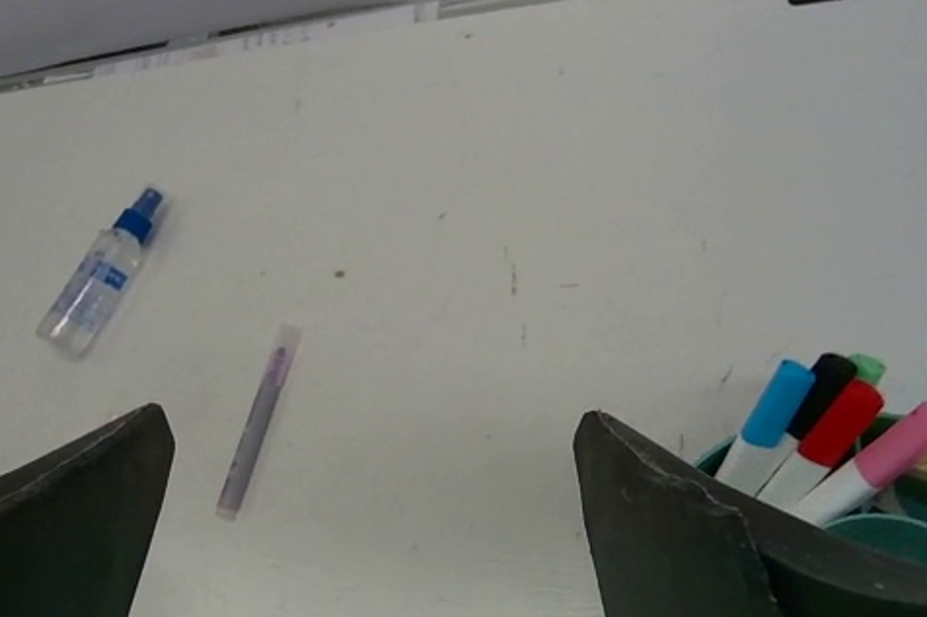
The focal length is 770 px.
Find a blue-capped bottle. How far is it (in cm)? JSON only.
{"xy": [102, 271], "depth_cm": 52.2}
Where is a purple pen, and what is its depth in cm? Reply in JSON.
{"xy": [258, 419], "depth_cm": 44.5}
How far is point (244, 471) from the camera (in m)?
0.43
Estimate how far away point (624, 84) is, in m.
0.48
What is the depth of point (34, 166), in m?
0.63
